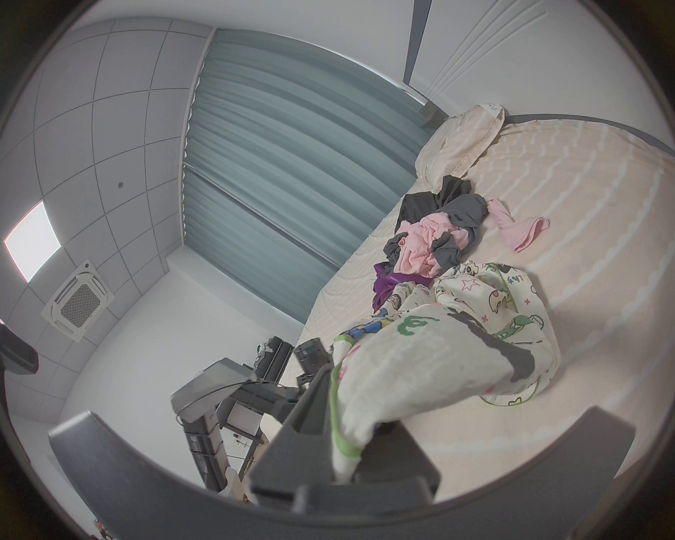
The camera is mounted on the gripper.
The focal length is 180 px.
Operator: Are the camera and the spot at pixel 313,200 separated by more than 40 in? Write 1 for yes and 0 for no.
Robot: 1
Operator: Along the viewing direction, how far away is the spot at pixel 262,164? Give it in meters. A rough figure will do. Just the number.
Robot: 1.60
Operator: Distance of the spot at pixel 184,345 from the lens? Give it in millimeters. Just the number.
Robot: 2220
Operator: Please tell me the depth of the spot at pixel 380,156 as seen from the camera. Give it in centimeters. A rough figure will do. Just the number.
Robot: 132
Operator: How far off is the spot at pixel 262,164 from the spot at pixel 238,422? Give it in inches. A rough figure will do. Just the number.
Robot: 125
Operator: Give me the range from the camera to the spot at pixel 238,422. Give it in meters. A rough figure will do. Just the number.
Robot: 1.83
